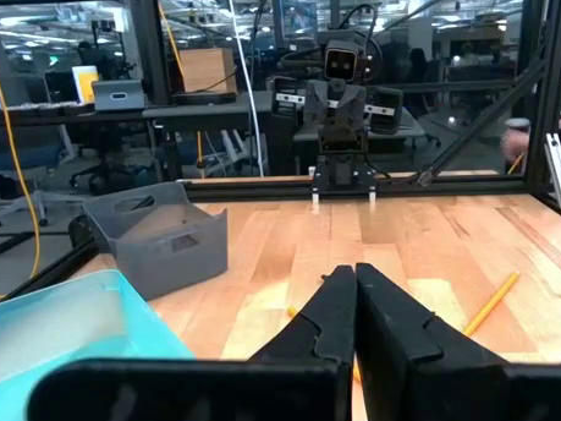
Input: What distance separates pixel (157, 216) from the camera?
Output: 62.5 cm
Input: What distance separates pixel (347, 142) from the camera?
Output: 72.3 cm
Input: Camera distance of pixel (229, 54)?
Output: 131.1 cm
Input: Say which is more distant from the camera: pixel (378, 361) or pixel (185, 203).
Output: Pixel (185, 203)
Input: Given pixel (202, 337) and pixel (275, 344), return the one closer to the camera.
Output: Pixel (275, 344)
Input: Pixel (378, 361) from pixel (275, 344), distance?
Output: 2.5 cm
